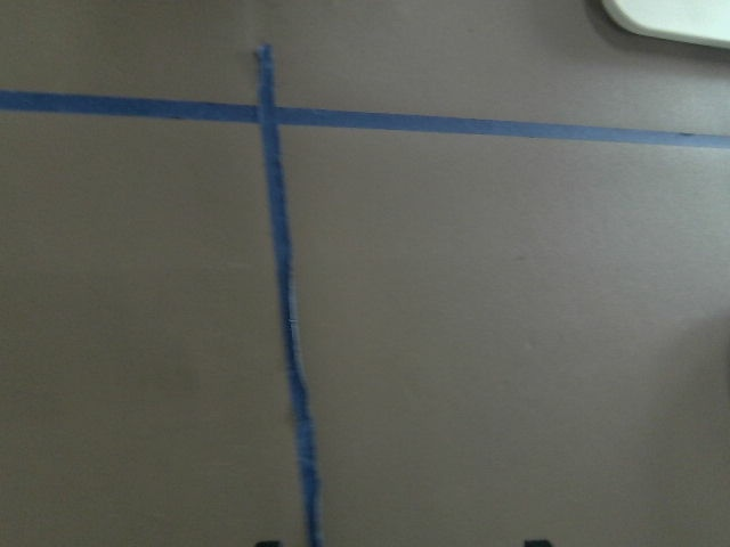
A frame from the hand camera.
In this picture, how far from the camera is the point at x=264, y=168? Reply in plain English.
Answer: Relative to the camera, the point at x=264, y=168 sits at a depth of 0.278 m.
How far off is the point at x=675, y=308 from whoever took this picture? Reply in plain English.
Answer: Seen from the camera, the point at x=675, y=308 lies at a depth of 0.353 m.
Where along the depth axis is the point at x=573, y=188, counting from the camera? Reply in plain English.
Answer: Along the camera's viewing axis, the point at x=573, y=188 is 0.342 m out.
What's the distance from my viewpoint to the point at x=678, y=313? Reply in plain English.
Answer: The distance between the lens and the point at x=678, y=313 is 0.353 m.
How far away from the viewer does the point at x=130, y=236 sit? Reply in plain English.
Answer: The range from the camera to the point at x=130, y=236 is 0.252 m.
